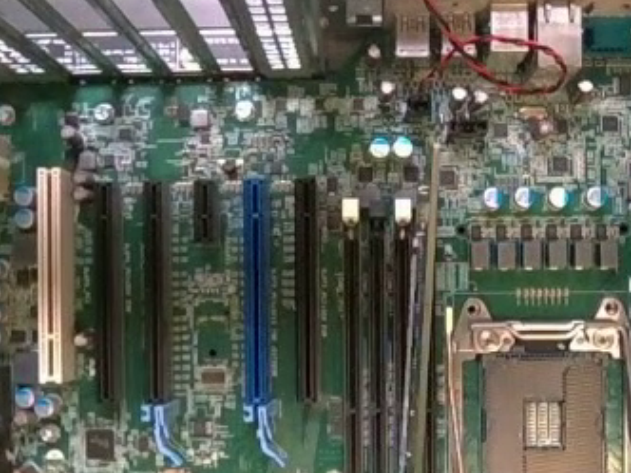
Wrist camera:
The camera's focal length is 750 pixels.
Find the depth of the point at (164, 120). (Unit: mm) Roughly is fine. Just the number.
318
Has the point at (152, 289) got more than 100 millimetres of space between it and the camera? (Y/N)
Y.
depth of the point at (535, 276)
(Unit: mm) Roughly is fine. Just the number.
301
